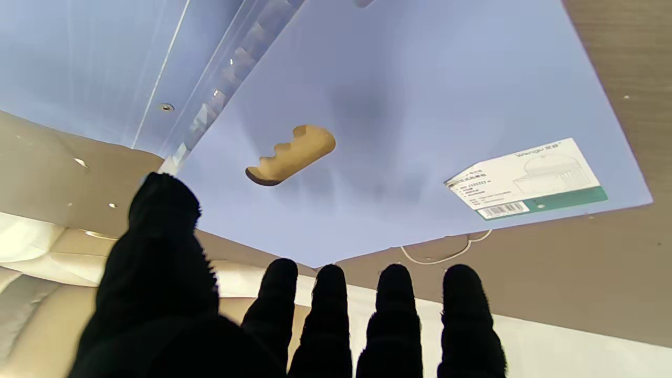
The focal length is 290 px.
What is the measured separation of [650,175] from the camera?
192mm

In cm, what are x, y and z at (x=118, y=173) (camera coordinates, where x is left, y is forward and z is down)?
(29.2, 40.2, -2.9)

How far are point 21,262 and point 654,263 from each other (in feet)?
3.795

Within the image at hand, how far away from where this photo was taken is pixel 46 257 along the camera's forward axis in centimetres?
67.9

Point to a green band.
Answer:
[568,200]

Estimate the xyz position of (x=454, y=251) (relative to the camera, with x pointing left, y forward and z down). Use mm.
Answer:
(-154, 340, 68)

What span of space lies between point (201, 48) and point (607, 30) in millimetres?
224

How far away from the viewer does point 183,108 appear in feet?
0.783

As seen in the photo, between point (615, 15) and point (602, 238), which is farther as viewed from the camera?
point (602, 238)

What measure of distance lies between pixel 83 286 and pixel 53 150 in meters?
0.430

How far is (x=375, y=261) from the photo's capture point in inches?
16.49

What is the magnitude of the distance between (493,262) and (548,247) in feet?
0.217

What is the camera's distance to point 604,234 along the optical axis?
0.252 m

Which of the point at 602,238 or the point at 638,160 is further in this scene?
the point at 602,238

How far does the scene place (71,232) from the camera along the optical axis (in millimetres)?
703

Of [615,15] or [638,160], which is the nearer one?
[615,15]

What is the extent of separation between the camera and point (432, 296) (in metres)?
0.472

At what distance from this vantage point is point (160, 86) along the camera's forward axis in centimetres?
22.4
